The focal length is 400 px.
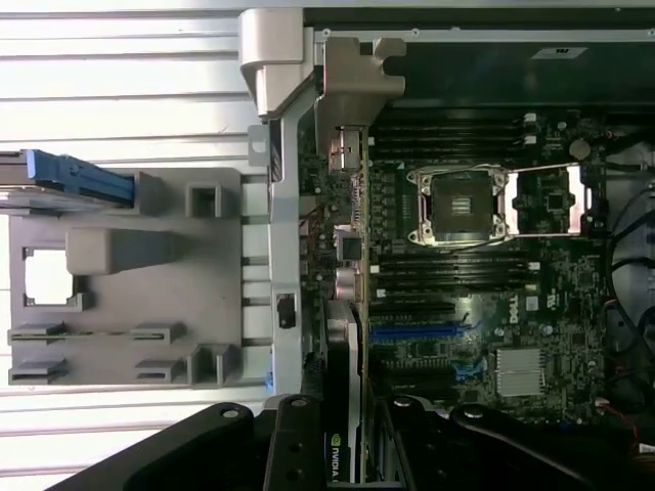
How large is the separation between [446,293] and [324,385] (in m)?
0.273

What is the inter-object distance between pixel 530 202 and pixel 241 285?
0.955 ft

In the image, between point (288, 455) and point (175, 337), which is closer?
point (288, 455)

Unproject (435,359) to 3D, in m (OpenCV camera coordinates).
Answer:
(0.104, 0.105, 0.386)

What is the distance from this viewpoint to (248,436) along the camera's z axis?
9.6 centimetres

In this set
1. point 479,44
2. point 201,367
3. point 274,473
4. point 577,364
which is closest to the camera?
point 274,473

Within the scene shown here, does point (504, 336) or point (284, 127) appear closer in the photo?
point (284, 127)

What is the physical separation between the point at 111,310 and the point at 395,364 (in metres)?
0.279

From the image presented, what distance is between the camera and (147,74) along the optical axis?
1.280ft

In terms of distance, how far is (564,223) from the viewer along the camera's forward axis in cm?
38.6

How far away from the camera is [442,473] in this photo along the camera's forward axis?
0.074 metres

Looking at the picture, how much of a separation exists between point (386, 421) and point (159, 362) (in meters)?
0.335

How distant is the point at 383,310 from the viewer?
38.1 cm

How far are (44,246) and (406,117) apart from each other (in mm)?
362

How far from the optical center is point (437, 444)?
85 millimetres

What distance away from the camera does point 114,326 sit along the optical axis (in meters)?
0.387

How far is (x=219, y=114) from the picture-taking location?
0.392 m

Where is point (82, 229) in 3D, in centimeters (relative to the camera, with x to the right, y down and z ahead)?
(-15.0, -1.3, 24.6)

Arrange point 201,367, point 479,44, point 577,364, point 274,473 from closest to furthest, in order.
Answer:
1. point 274,473
2. point 479,44
3. point 201,367
4. point 577,364

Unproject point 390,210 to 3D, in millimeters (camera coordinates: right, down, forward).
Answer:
(59, -37, 374)

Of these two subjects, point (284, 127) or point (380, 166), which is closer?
point (284, 127)

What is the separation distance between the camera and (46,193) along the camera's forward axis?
10.02 inches

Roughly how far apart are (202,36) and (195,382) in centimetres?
32.8
